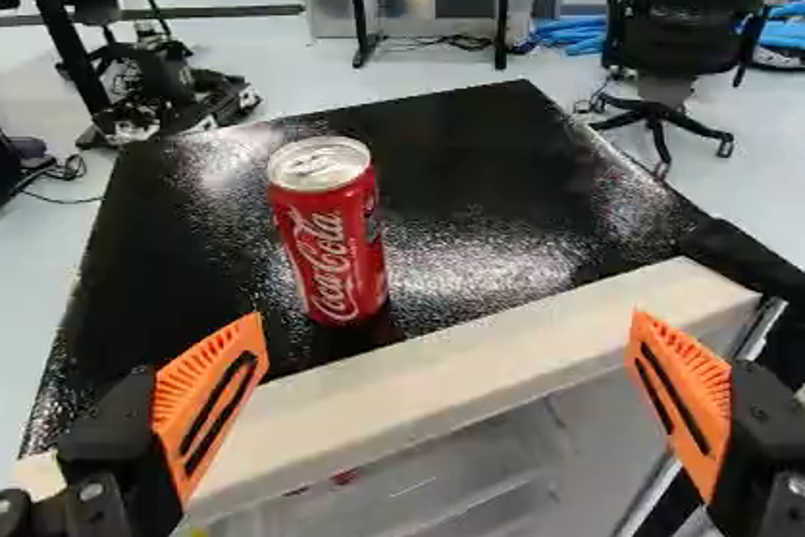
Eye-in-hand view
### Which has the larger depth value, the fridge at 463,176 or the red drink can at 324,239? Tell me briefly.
Probably the fridge.

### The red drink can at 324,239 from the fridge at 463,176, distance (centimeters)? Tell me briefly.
roughly 20.1 centimetres

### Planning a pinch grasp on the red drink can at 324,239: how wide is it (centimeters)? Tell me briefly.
Close to 5.3 centimetres.

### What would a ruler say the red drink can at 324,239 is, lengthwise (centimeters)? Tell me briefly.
around 11.4 centimetres

